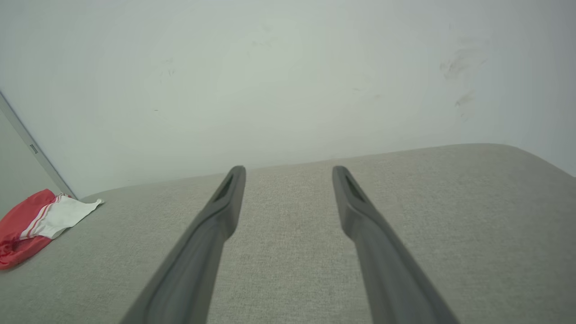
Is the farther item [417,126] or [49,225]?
[417,126]

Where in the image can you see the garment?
[31, 225]

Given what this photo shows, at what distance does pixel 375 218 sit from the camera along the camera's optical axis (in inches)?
3.08

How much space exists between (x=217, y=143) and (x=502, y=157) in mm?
691

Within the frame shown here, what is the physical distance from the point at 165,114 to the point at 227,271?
59.9cm

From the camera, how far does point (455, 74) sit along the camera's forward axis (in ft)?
1.723

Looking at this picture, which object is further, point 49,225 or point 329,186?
point 49,225

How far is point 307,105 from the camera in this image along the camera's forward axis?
61.5 cm

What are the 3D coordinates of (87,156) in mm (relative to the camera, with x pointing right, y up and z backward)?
(-776, 10, -828)

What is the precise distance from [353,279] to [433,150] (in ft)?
1.074

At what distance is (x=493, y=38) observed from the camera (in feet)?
1.571

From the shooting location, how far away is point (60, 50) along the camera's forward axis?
641 millimetres

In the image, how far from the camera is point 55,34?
622mm

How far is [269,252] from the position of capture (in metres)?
0.274

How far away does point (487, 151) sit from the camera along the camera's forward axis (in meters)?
0.378

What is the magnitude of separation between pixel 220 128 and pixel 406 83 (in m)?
0.539

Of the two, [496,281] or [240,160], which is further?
[240,160]

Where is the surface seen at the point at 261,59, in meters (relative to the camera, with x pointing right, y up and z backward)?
(-0.066, 0.264, -0.577)
